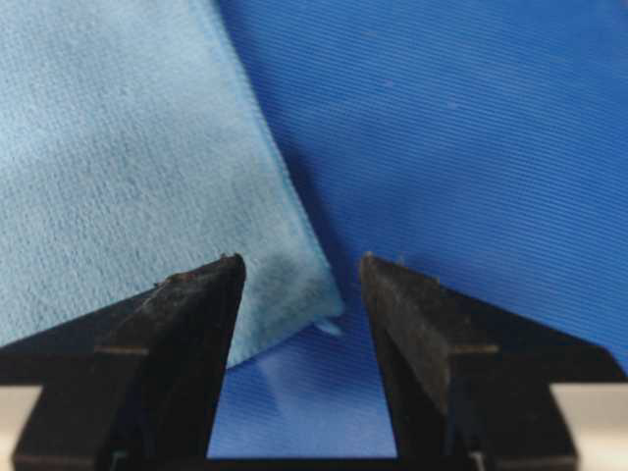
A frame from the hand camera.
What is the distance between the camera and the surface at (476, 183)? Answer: It's about 0.201 m away.
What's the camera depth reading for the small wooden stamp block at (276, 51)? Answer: I don't see the small wooden stamp block anywhere in the frame.
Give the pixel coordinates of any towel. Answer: (118, 157)
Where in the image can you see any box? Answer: I can't spot any box.
